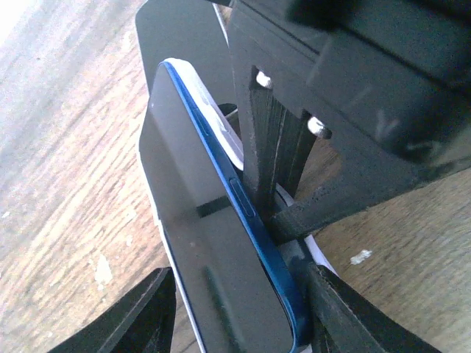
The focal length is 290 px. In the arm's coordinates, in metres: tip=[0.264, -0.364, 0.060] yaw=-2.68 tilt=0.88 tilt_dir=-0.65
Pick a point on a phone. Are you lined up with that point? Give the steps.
Phone: at (241, 294)
Going straight down, the gripper lands at: (246, 283)
Gap right in the picture ~ -0.005 m
Gap up in the picture ~ -0.004 m
Picture right, in the arm's axes = (cos(yaw), sin(yaw)) = (cos(-2.68), sin(-2.68)) = (-0.895, -0.445)
Picture up, in the arm's axes = (-sin(yaw), cos(yaw)) = (0.445, -0.895)
Move = gap right * picture right + gap up * picture up = -0.005 * (-0.895, -0.445) + (-0.004) * (0.445, -0.895) = (0.003, 0.006) m
Target = tip + move = (0.264, -0.364) + (0.003, 0.006) = (0.267, -0.358) m
Length of the move = sqrt(0.003**2 + 0.006**2) = 0.007 m
Lined up (within 0.02 m)? 0.007 < 0.02, so yes
